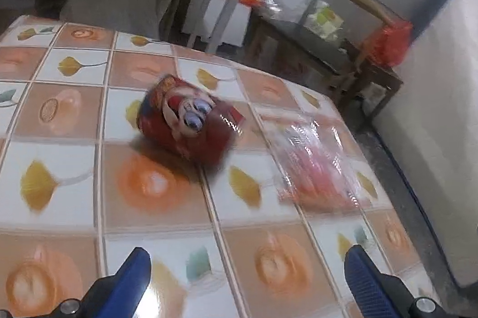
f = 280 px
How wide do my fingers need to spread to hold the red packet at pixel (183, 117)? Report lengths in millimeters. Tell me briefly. Around 60 mm across.
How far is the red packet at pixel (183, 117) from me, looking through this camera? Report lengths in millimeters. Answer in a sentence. It's 227 mm away.
